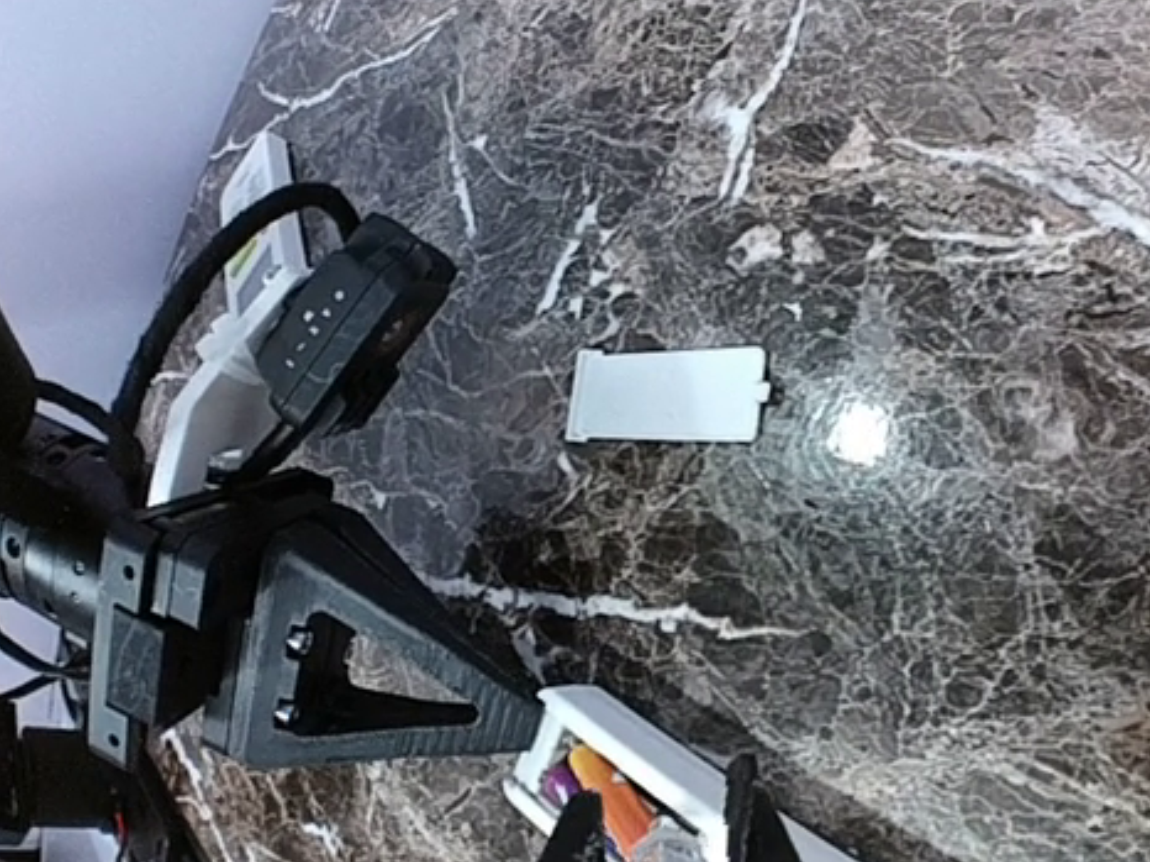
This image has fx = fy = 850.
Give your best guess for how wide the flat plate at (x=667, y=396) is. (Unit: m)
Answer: approx. 0.024 m
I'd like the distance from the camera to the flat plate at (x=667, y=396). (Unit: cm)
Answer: approx. 22.4 cm
